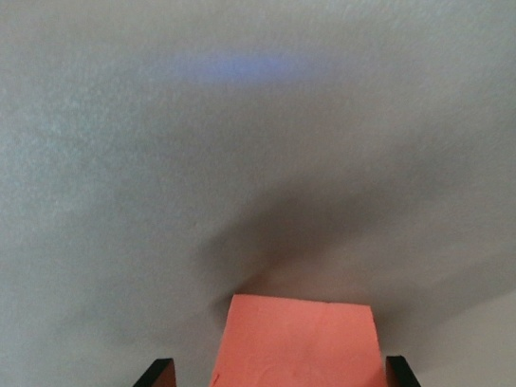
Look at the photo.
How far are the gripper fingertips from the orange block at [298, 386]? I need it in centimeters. 3.7 centimeters.
